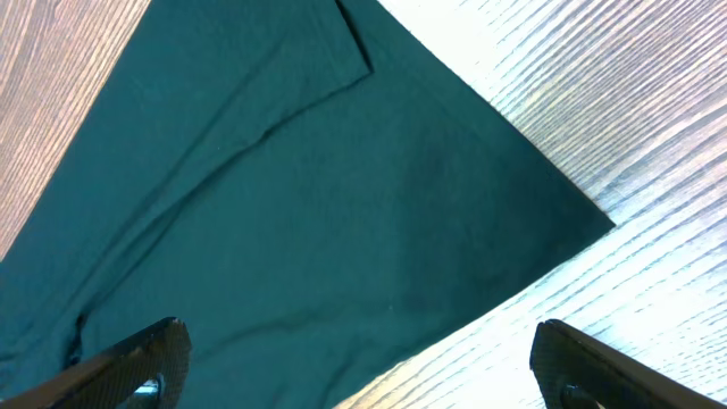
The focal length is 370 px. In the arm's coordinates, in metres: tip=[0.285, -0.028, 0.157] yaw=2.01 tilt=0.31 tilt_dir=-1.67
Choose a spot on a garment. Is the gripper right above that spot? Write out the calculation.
Garment: at (299, 200)
Going straight down, the gripper lands at: (426, 191)
Offset right in the picture: about -0.095 m
Offset up in the picture: about -0.014 m
Picture right, in the arm's axes = (cos(yaw), sin(yaw)) = (cos(2.01), sin(2.01)) = (-0.425, 0.905)
Picture up, in the arm's axes = (-sin(yaw), cos(yaw)) = (-0.905, -0.425)
Move = offset right * picture right + offset up * picture up = -0.095 * (-0.425, 0.905) + (-0.014) * (-0.905, -0.425) = (0.053, -0.080) m
New position = tip + move = (0.285, -0.028) + (0.053, -0.080) = (0.338, -0.108) m
Length of the move = sqrt(0.053^2 + (-0.080)^2) = 0.096 m
Lined up (within 0.02 m)? 0.096 >= 0.02, so no
